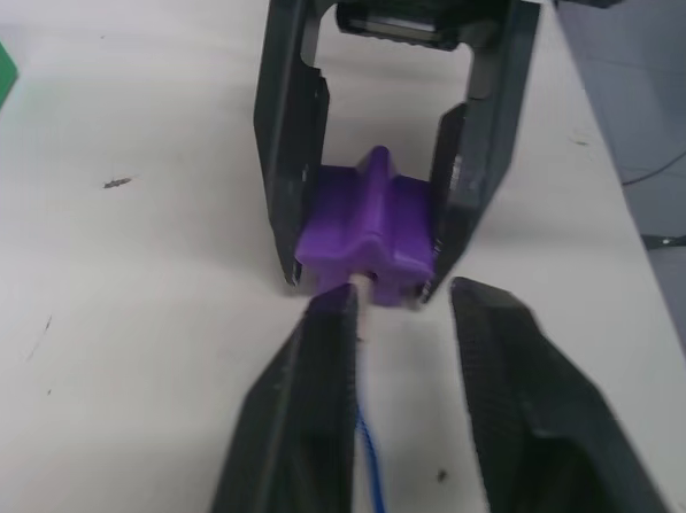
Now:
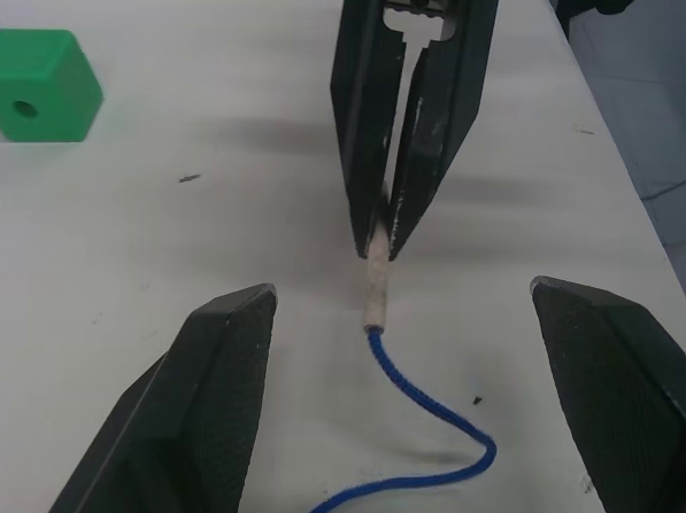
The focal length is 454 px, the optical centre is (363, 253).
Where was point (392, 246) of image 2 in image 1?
moved
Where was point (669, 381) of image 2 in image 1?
on the gripper
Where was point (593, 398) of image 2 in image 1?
on the gripper
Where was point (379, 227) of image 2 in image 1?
moved
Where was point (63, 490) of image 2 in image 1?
on the gripper
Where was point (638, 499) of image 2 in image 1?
on the gripper
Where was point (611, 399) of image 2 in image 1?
on the gripper
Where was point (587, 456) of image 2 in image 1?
on the gripper
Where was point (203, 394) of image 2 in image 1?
on the gripper
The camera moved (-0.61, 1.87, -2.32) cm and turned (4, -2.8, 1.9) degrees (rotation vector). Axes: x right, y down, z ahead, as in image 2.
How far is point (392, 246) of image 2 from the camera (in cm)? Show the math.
In image 1: it moved, so can't triangulate
Estimated depth: about 10.8 cm
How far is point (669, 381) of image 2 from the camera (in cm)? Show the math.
In image 1: it moves with the camera, so can't triangulate
Estimated depth: about 6.2 cm
